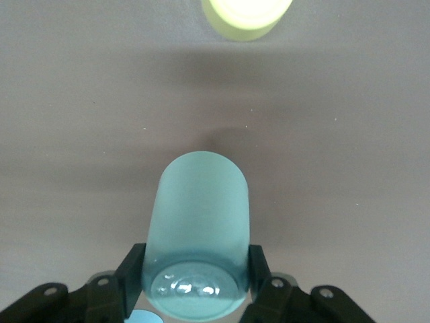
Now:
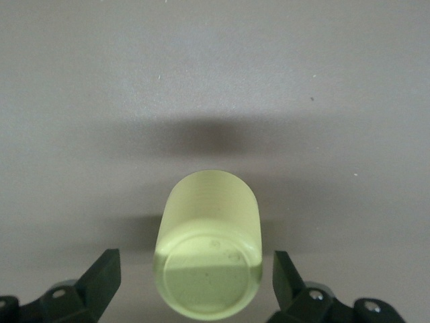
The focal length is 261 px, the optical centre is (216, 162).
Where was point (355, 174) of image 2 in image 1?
out of view
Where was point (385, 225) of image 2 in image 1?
[401, 16]
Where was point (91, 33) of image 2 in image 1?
out of view
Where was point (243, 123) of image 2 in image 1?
out of view
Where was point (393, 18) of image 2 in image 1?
out of view
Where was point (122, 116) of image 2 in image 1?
out of view
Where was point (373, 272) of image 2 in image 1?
[377, 66]
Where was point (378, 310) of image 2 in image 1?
on the gripper
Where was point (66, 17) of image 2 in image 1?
out of view
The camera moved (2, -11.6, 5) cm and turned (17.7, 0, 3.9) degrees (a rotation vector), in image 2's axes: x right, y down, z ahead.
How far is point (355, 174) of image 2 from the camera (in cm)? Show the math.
In image 1: out of view, so can't triangulate
Depth ≈ 20.4 cm
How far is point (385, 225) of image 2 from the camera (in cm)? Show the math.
In image 1: (401, 16)
Lens distortion: small
With the camera's turn undone = (401, 16) rotated by (-17.7, 0, -3.9) degrees = (373, 98)
Shift in y = 98 − 225 = -127 px
Pixels from centre = 98 − 162 = -64 px
Depth = (focal length × move down − pixels from centre × move ahead) ÷ shift = (261 × (-11.6) − (-64) × 5) ÷ (-127) = (-3027.6 − (-320)) ÷ (-127) = -2707.6 ÷ (-127) = 21.3 cm
